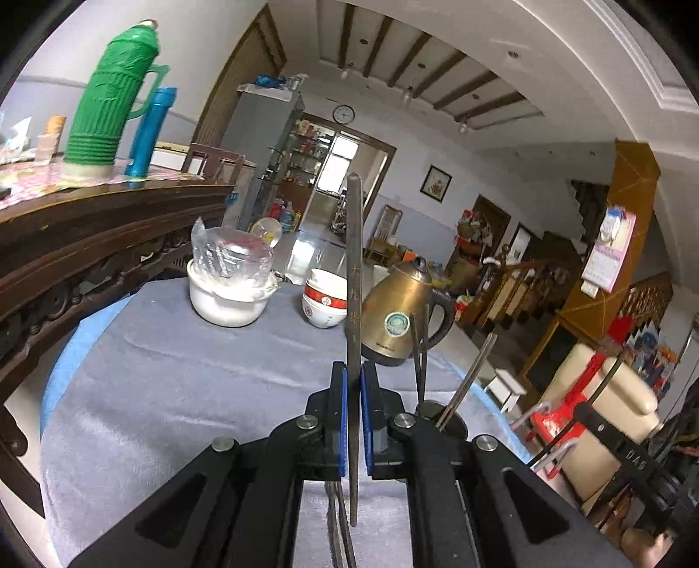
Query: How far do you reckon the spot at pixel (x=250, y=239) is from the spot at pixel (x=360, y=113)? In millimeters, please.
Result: 4513 mm
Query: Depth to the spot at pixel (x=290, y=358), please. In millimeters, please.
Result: 467 mm
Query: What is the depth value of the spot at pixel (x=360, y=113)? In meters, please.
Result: 3.766 m
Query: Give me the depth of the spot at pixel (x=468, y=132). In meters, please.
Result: 3.437 m
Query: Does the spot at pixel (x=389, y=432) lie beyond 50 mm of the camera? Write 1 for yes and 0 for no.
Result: 1
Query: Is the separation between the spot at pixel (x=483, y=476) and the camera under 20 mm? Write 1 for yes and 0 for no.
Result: 0
